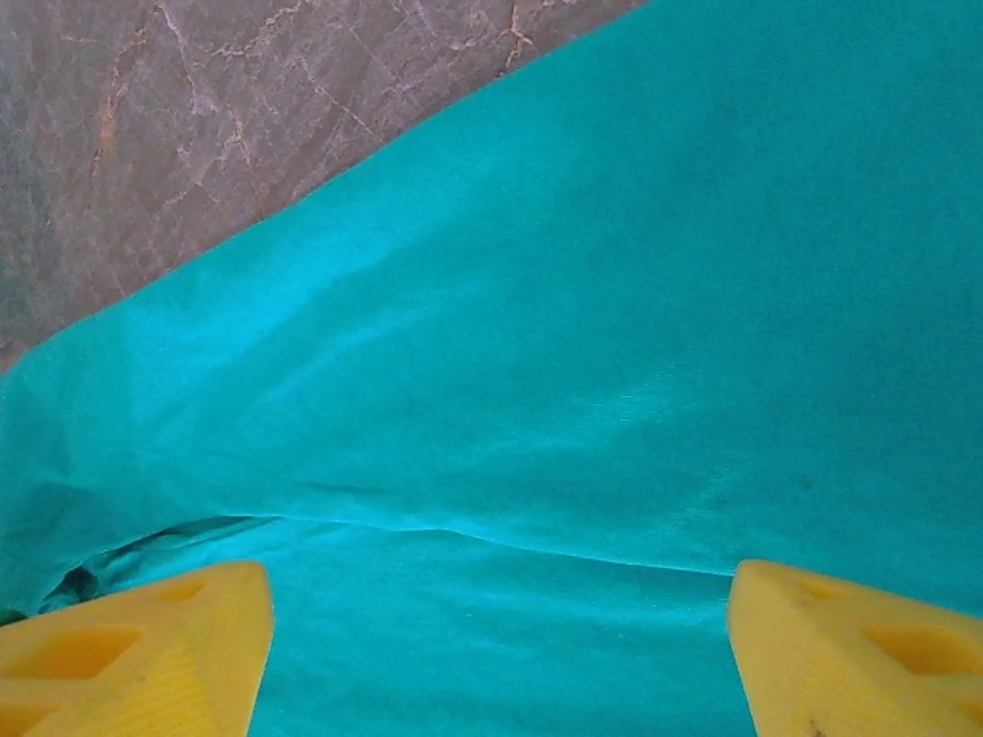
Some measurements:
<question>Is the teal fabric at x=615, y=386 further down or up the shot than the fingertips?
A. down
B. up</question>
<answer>B</answer>
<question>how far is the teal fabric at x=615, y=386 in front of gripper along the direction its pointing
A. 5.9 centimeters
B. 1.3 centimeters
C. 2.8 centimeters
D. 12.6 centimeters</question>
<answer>A</answer>
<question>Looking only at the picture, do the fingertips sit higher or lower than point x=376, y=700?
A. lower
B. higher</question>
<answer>B</answer>
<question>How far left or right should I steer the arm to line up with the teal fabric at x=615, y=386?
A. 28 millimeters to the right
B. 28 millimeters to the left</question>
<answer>A</answer>
